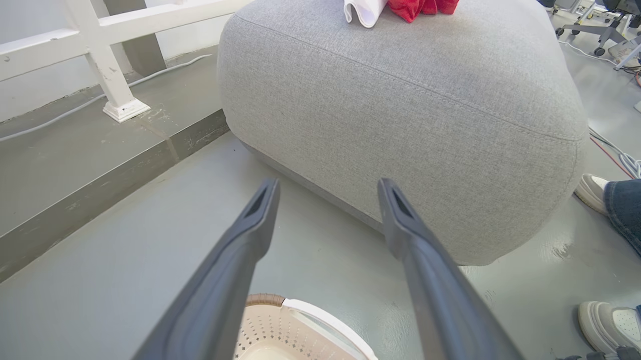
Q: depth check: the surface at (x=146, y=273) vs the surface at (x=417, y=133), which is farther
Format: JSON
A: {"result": "surface at (x=146, y=273)"}
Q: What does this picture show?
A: A gripper points down over a light-coloured basket on a grey floor, near a large grey upholstered piece with red and white items on top, while someone's feet are visible at the right.
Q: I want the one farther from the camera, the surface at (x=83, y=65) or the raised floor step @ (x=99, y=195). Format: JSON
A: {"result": "surface at (x=83, y=65)"}
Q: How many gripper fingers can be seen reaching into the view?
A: There are two gripper fingers.
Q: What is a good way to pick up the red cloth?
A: Pinch a fold and lift gently.
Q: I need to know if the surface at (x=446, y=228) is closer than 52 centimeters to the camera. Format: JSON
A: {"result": true}
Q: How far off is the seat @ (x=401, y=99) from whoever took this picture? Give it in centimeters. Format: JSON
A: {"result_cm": 27.6}
